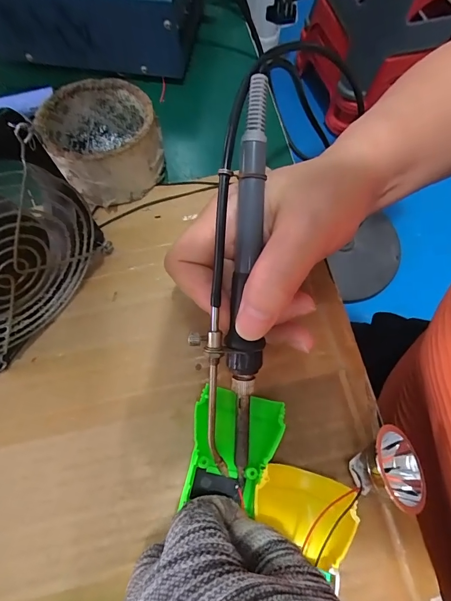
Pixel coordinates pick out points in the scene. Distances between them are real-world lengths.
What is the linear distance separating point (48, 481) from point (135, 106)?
0.903ft

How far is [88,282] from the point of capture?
0.847ft

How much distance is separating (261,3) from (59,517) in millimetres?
493

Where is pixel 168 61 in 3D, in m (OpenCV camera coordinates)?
(-0.050, -0.212, 0.314)

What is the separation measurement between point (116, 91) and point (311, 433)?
289 mm

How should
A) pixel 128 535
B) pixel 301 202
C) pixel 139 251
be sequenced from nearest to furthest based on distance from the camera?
pixel 301 202 → pixel 128 535 → pixel 139 251

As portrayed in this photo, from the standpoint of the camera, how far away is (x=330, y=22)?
1187 mm

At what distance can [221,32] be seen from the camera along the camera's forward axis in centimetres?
36.1

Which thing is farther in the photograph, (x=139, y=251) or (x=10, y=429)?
(x=139, y=251)

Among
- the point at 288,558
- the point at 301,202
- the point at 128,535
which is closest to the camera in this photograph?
the point at 288,558

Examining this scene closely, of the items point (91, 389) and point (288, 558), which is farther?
point (91, 389)

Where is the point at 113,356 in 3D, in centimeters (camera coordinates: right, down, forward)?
(-7.5, 3.8, 23.9)

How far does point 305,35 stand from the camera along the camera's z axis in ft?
4.069

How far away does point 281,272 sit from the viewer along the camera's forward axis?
163 mm

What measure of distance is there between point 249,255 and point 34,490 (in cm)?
19.0

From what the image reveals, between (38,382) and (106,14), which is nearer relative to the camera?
(38,382)

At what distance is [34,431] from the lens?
224 millimetres

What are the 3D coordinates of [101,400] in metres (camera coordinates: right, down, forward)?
(-0.081, 0.065, 0.230)

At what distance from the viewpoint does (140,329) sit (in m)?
0.245

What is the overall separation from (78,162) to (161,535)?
0.787 ft

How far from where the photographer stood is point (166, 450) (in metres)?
0.220

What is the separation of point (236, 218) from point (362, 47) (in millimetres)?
1075

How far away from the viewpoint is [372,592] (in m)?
0.196
